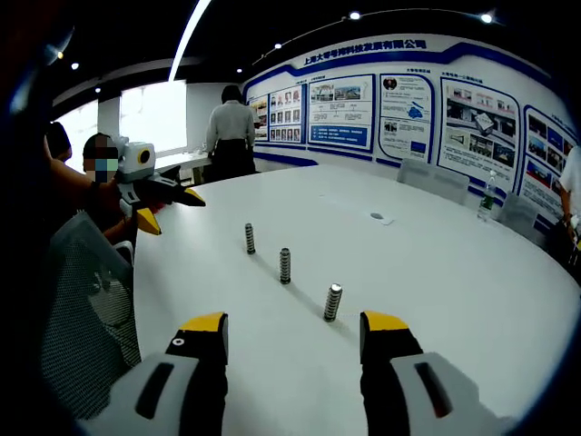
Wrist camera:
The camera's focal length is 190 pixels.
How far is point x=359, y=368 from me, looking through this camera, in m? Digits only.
0.15
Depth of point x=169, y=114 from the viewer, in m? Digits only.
3.19
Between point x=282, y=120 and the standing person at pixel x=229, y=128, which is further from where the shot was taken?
point x=282, y=120
